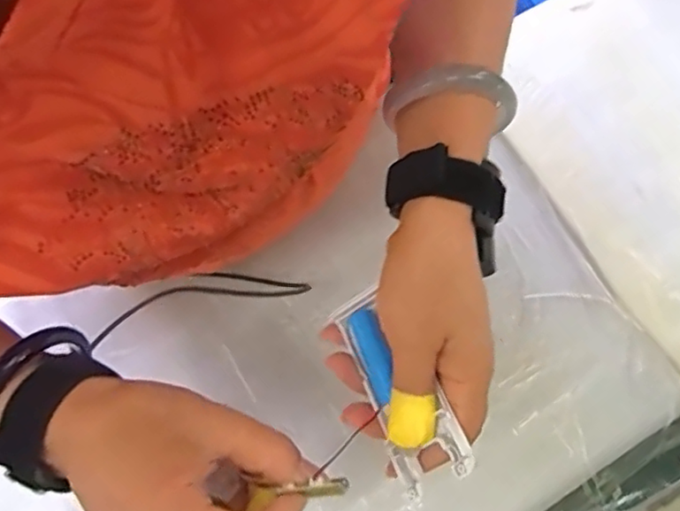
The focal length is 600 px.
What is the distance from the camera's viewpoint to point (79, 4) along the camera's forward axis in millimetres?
190

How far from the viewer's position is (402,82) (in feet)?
1.054

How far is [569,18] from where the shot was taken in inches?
19.67

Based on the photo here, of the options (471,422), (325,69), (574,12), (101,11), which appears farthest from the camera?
(574,12)

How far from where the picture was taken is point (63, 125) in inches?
9.30

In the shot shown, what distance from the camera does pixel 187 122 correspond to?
25.4cm

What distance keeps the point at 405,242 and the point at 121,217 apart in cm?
12.8

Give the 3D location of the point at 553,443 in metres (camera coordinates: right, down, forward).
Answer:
(0.166, 0.145, 0.447)

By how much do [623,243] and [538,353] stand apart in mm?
114

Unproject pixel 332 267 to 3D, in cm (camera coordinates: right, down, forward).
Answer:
(-0.4, 1.0, 51.4)

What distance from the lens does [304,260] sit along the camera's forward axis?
515 mm

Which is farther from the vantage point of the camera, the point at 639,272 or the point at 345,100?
the point at 639,272

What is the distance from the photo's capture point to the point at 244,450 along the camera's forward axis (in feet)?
0.953

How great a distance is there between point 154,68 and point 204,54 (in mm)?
24

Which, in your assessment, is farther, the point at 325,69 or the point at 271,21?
the point at 325,69

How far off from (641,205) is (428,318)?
28.4 centimetres

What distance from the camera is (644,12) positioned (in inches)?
19.32

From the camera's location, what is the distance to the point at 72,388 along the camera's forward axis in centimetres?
30.5

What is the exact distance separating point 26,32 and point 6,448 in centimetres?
20.6

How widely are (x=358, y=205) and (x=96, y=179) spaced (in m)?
0.267

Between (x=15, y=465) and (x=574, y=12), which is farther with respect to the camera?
(x=574, y=12)

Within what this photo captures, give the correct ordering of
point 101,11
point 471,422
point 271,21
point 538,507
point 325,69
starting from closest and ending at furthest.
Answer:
point 101,11 → point 271,21 → point 325,69 → point 471,422 → point 538,507

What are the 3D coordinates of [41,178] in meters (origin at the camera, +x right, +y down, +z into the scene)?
(-0.114, -0.030, 0.260)
